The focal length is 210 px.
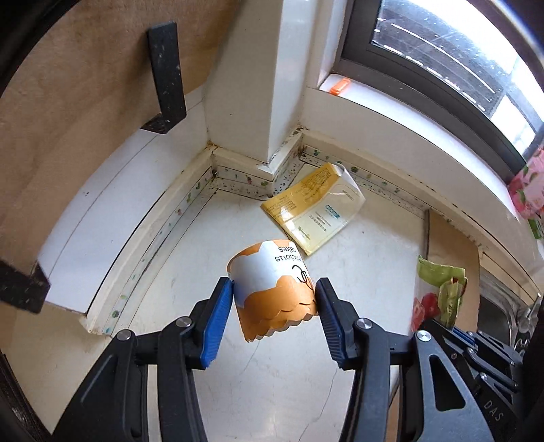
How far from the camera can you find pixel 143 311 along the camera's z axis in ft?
0.659

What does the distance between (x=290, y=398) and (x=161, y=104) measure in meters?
0.283

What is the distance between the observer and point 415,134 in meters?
0.212

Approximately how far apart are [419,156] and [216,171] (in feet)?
0.962

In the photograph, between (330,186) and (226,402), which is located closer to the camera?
(226,402)

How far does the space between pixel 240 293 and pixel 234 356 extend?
133 mm

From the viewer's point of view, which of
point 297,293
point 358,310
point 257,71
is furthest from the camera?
point 358,310

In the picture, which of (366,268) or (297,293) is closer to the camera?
(297,293)

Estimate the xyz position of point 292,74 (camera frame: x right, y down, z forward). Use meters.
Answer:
(0.024, -0.166, 0.180)

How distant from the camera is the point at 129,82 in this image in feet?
0.263

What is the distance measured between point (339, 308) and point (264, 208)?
0.651 ft

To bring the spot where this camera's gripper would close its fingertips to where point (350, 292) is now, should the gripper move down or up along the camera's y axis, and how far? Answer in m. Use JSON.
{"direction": "down", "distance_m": 0.041}

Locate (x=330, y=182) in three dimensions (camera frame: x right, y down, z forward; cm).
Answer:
(7.6, -5.9, 25.3)

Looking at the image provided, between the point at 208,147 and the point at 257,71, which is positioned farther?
the point at 208,147

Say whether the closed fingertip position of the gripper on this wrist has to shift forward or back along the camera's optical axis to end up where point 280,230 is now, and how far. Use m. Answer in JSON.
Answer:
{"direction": "forward", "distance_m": 0.132}

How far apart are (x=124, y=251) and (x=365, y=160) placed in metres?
0.339

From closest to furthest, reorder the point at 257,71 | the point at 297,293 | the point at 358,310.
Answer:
the point at 297,293 → the point at 257,71 → the point at 358,310

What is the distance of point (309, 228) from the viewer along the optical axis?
262mm

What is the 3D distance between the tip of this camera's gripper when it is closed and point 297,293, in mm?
37

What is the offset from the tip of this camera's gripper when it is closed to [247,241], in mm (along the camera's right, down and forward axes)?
(-27, -21, 121)

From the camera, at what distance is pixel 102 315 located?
0.531 ft

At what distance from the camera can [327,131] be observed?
0.903 feet

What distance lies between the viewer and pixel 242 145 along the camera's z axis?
9.60 inches

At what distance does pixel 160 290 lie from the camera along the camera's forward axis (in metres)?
0.215

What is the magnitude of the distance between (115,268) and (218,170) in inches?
7.34

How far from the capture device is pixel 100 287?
167 millimetres

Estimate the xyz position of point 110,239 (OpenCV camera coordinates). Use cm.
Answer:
(-16.0, 0.9, 16.8)
